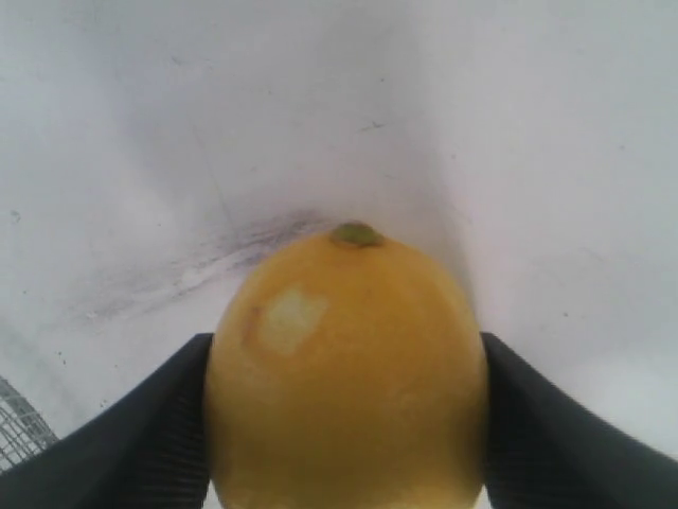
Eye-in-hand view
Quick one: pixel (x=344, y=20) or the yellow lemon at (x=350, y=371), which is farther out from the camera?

pixel (x=344, y=20)

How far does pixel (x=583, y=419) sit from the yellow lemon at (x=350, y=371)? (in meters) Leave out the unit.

0.037

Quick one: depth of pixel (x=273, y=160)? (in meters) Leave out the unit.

0.131

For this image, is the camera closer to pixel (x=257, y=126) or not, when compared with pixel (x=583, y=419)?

no

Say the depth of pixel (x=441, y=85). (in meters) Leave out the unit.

0.117

